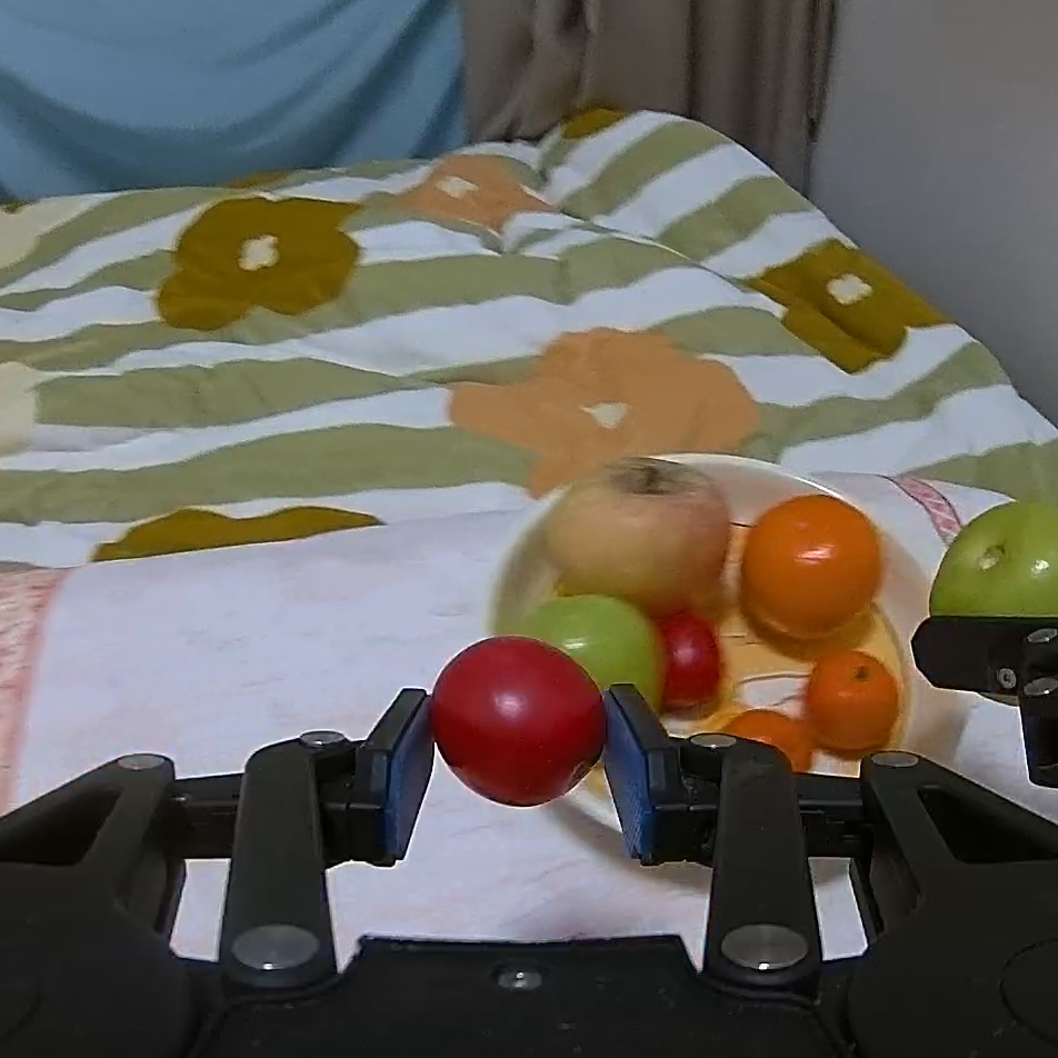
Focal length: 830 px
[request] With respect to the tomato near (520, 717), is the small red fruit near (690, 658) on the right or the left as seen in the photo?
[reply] Right.
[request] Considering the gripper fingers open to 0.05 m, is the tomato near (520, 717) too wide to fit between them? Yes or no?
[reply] No.
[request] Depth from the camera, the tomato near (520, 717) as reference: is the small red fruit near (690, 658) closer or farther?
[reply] Farther.
